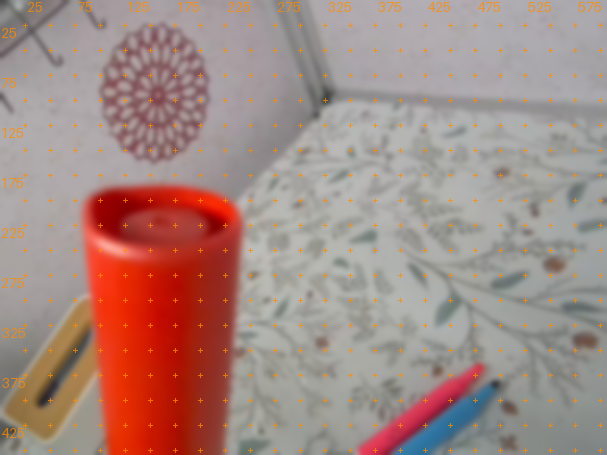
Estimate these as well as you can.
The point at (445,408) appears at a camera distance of 424mm.
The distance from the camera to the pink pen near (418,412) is 419mm.
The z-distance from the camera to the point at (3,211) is 566mm.
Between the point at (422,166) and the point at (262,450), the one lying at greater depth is the point at (422,166).
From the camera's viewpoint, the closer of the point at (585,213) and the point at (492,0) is the point at (585,213).
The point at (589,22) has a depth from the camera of 594mm.
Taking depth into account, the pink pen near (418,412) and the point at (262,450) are 138mm apart.
